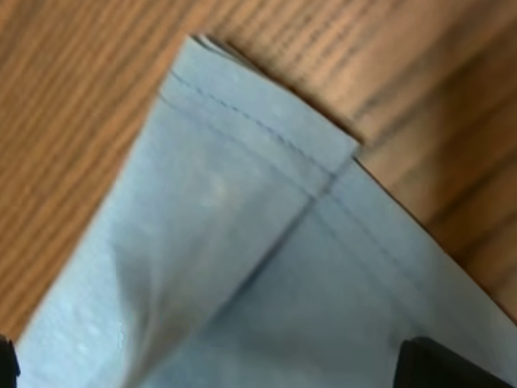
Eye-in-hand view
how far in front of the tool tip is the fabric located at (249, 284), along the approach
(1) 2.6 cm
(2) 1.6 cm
(1)
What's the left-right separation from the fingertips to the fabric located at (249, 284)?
Right 1.1 cm
